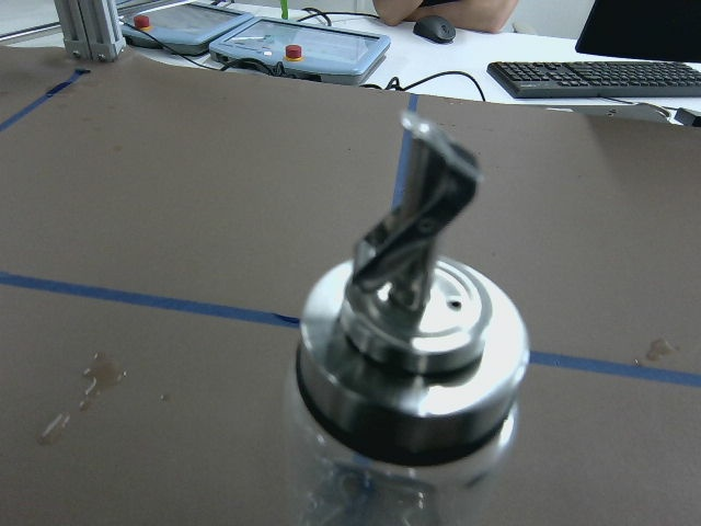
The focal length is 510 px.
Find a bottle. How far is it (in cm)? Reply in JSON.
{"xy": [405, 377], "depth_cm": 11.0}
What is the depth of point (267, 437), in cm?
26.9
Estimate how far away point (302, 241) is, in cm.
39.7
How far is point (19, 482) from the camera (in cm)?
24.3
